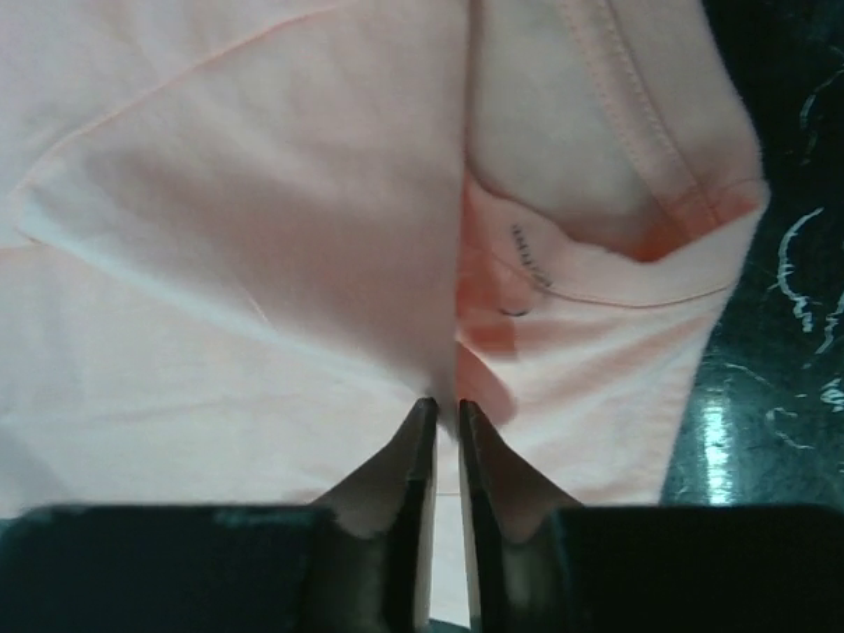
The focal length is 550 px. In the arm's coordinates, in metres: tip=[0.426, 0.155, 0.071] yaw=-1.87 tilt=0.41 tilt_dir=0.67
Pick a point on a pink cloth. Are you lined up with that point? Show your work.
Pink cloth: at (284, 213)
Spot straight below the gripper: (500, 307)
Offset right in the picture ≈ -0.079 m
Offset up in the picture ≈ 0.026 m
Picture right, in the arm's axes = (cos(yaw), sin(yaw)) = (cos(-1.87), sin(-1.87)) = (-0.295, -0.956)
Picture up, in the arm's axes = (-sin(yaw), cos(yaw)) = (0.956, -0.295)
Move = offset right · picture right + offset up · picture up = -0.079 · (-0.295, -0.956) + 0.026 · (0.956, -0.295) = (0.048, 0.068) m
Target = tip + move = (0.426, 0.155) + (0.048, 0.068) = (0.474, 0.223) m
Distance to move = √(0.048² + 0.068²) = 0.083 m
Lined up (within 0.02 m)? 0.083 ≥ 0.02, so no
